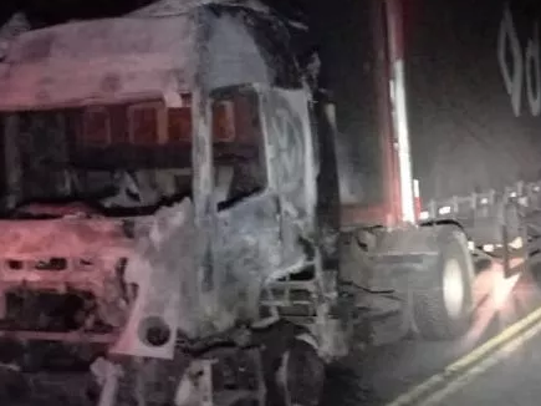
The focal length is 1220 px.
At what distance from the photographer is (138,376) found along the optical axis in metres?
7.80

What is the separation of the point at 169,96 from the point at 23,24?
5.91 feet

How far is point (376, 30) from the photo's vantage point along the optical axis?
10760 millimetres

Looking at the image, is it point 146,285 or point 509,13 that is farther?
point 509,13

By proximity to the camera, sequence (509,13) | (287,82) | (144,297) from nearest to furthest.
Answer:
(144,297), (287,82), (509,13)

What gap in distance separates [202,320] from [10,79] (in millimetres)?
2264

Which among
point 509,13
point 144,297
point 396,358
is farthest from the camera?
point 509,13

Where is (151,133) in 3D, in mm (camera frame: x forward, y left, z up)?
(9774, 963, 557)

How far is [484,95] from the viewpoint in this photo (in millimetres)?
13959

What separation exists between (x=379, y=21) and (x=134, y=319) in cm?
426

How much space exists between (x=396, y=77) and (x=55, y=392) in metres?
4.46

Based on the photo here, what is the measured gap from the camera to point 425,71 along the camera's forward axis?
38.0 feet

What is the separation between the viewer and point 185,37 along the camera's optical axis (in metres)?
8.04

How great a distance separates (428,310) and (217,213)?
407 cm

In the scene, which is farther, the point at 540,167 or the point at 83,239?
the point at 540,167

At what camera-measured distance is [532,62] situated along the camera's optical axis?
17.0 m

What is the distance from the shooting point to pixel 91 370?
25.7 feet

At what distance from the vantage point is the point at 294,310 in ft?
31.0

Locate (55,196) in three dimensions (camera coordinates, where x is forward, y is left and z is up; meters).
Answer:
(9.69, 1.73, 0.05)

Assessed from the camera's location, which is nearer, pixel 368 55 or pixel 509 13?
pixel 368 55

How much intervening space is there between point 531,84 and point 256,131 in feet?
28.9

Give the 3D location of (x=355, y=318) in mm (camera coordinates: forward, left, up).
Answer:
(10505, -723, -986)

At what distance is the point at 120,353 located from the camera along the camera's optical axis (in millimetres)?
7729
